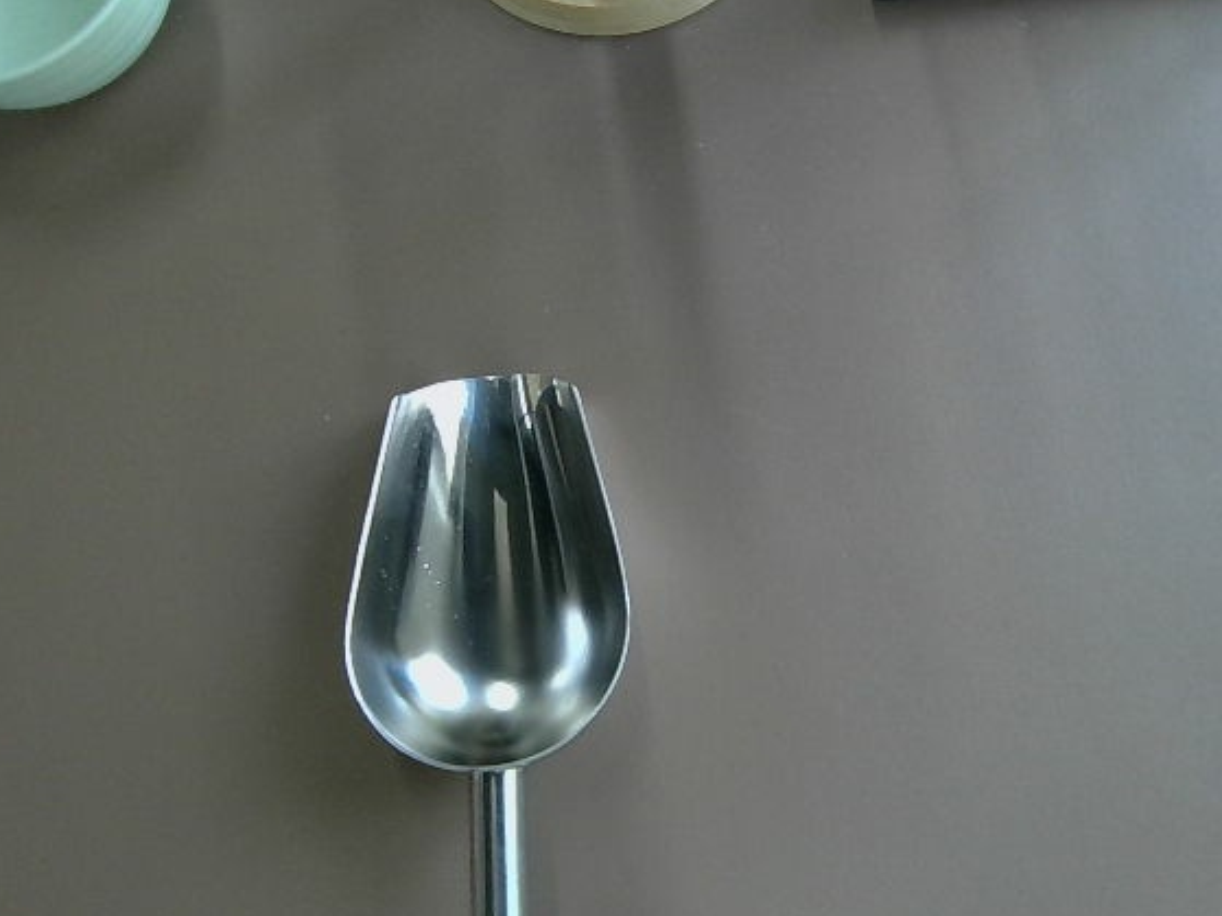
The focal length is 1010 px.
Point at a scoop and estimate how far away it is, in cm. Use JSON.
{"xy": [488, 595], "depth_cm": 35.4}
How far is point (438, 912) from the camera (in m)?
0.368
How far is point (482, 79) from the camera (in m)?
0.406
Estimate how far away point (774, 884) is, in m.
0.363
